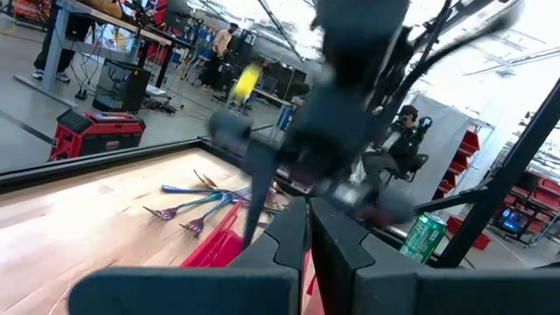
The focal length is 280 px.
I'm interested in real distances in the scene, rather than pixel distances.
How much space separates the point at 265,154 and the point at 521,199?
581.1 centimetres

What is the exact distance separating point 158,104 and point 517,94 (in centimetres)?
517.1

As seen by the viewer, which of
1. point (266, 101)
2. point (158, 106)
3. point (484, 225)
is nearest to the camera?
point (484, 225)

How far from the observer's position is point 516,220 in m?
4.574

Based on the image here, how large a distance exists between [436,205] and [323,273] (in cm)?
73.6

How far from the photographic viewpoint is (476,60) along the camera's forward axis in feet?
13.942

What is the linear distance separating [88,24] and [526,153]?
4140mm

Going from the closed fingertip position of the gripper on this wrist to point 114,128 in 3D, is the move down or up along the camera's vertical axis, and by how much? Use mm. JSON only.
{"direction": "up", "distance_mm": 247}

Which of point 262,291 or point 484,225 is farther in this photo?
point 484,225

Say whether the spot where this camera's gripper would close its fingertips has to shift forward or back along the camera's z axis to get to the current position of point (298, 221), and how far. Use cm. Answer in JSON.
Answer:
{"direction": "back", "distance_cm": 2.8}

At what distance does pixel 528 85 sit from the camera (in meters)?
3.909

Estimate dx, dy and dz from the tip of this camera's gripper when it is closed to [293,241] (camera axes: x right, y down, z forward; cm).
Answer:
(-0.7, 0.1, -4.1)

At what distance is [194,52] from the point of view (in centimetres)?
478.8

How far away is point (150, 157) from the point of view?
24.63 inches

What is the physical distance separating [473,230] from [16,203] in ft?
2.913

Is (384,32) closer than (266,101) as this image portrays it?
Yes

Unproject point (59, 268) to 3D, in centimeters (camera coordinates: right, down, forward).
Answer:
(-22.8, 11.0, 28.7)

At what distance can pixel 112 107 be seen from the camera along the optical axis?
358.7cm

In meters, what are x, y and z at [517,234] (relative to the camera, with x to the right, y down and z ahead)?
(3.869, 1.226, 4.608)

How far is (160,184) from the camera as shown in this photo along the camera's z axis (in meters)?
0.538

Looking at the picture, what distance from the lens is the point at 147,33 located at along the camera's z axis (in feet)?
11.787

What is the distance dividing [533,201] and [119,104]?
628.4 centimetres

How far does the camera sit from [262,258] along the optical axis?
0.199 feet

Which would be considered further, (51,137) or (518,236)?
(518,236)

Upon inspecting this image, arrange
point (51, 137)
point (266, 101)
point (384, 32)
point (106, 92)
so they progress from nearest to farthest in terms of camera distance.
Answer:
point (384, 32) < point (51, 137) < point (106, 92) < point (266, 101)

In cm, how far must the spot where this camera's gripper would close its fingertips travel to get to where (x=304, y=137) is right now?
12.8

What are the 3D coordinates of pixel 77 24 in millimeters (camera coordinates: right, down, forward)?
(-2320, -1537, 3188)
